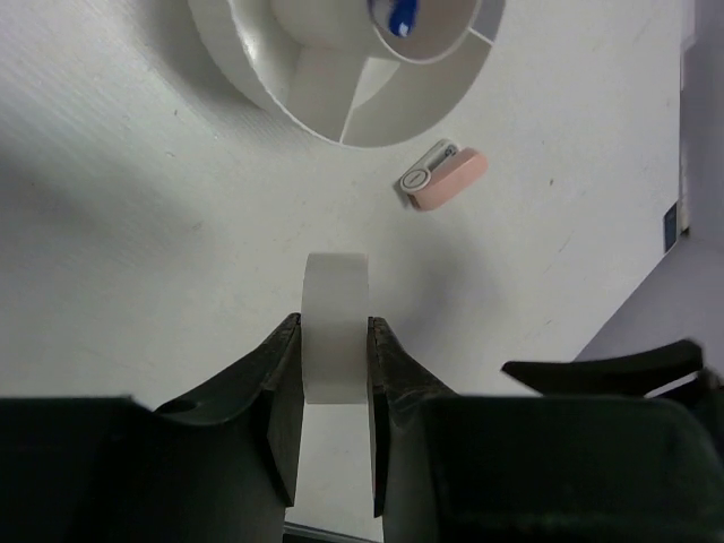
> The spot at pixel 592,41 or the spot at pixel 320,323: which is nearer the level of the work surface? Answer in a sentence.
It's the spot at pixel 592,41.
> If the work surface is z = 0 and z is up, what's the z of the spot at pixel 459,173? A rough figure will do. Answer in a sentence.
It's 4 cm up.
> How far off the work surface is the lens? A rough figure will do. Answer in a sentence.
It's 28 cm up.
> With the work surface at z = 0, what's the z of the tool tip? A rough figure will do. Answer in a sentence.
The drop is 18 cm.
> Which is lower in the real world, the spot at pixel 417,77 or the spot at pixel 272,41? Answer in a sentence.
The spot at pixel 272,41 is lower.
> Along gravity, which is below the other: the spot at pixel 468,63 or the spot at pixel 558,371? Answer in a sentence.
The spot at pixel 468,63 is lower.
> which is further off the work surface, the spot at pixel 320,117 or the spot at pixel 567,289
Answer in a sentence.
It's the spot at pixel 320,117.
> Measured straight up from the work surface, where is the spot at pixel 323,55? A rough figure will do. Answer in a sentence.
Its height is 6 cm.
